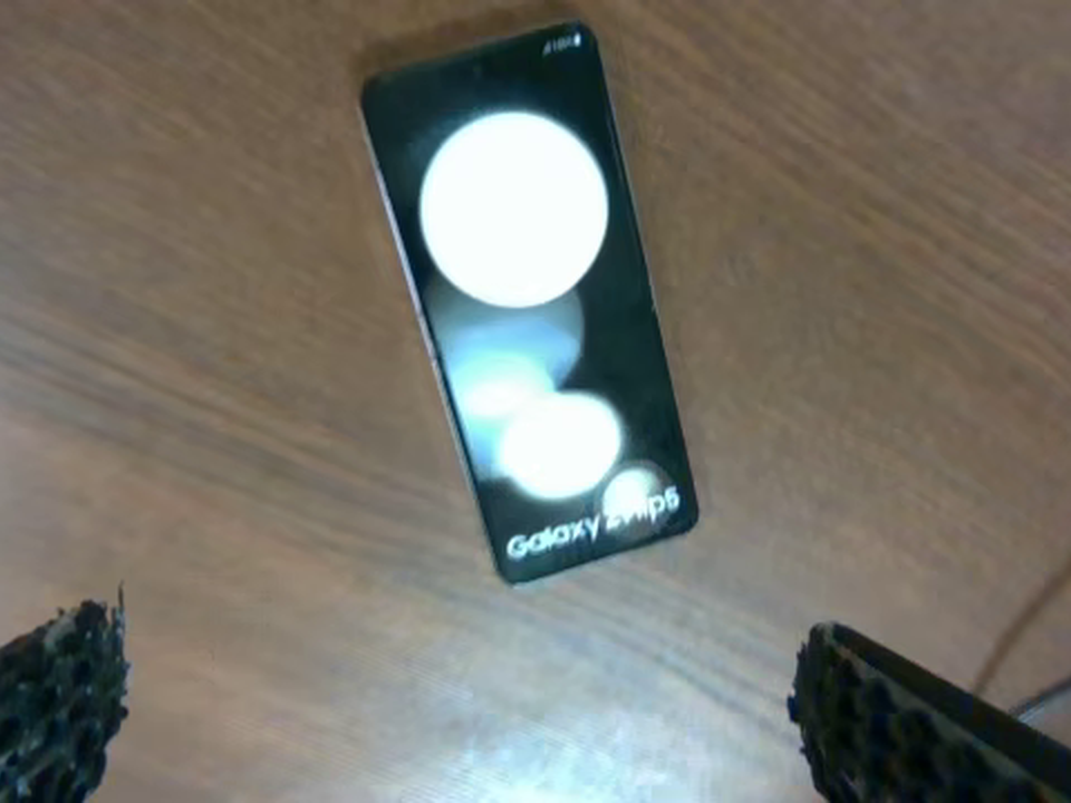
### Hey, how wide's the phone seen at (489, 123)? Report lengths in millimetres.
The estimated width of the phone seen at (489, 123) is 76 millimetres.

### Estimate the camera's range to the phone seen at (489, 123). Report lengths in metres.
The range from the camera to the phone seen at (489, 123) is 0.226 metres.

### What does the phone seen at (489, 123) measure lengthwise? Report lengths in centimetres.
Based on the photo, the length of the phone seen at (489, 123) is estimated at 17.3 centimetres.

